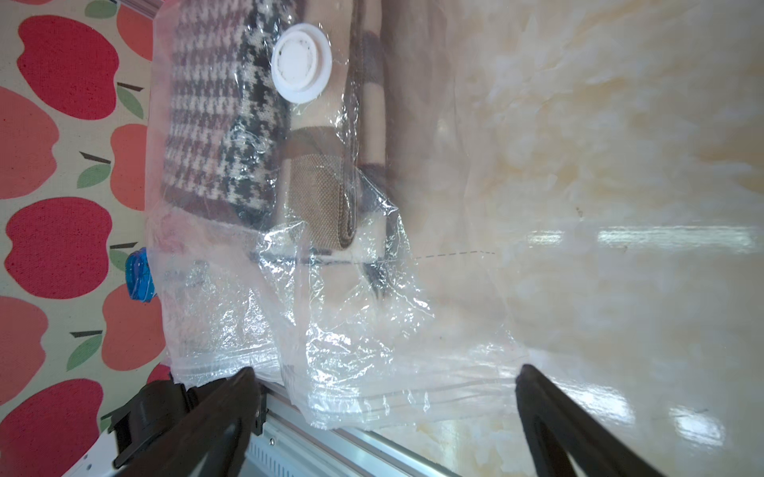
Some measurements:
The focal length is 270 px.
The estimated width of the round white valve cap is 4.7 centimeters.
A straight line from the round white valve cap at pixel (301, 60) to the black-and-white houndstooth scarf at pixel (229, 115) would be 7.8 centimeters long.
